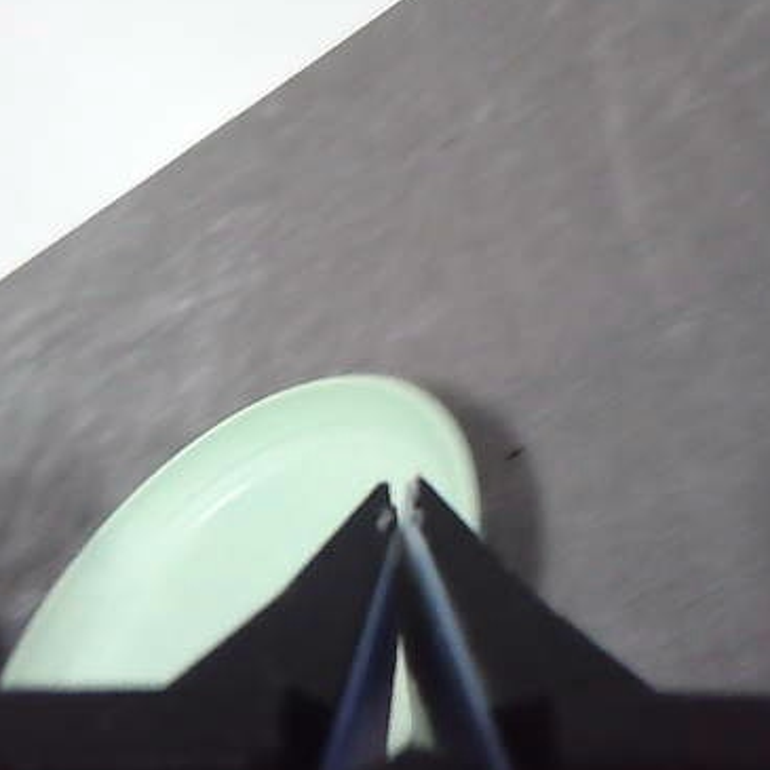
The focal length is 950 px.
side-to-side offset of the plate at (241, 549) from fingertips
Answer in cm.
left 6.0
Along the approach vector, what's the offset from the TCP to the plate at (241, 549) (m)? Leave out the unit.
0.186
